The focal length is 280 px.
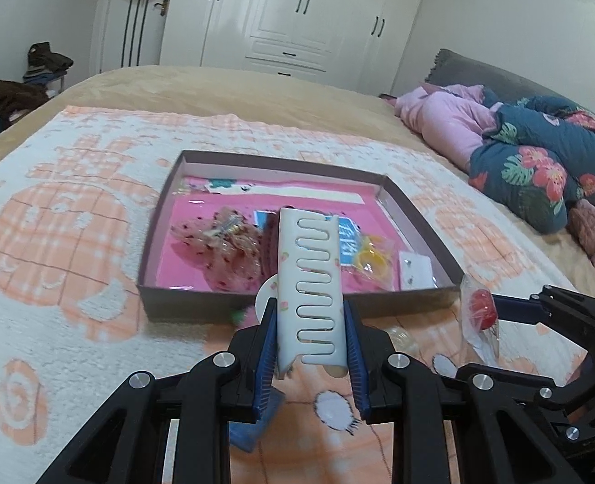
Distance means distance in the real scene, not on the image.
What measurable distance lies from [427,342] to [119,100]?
0.842 meters

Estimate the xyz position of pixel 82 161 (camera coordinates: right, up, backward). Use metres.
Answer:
(-0.322, 0.117, -0.315)

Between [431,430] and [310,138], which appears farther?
[310,138]

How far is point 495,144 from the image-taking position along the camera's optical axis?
0.661 meters

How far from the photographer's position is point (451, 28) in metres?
1.687

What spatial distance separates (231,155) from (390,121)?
1005 mm

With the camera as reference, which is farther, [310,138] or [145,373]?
[310,138]

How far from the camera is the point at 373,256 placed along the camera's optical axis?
0.918ft

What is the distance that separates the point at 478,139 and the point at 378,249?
76.6 centimetres

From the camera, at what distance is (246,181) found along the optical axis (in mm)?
368

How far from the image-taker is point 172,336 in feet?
0.591

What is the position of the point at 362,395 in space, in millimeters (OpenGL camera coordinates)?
(18, -43, -69)

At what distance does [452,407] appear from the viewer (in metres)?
0.060

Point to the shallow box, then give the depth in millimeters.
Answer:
(420, 300), 238 millimeters

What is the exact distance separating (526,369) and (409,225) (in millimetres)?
242

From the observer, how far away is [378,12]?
2014mm

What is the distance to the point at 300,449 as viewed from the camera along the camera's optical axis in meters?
0.138

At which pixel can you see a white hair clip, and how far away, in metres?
(308, 286), 0.110 metres

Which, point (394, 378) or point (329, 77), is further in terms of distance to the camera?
point (329, 77)
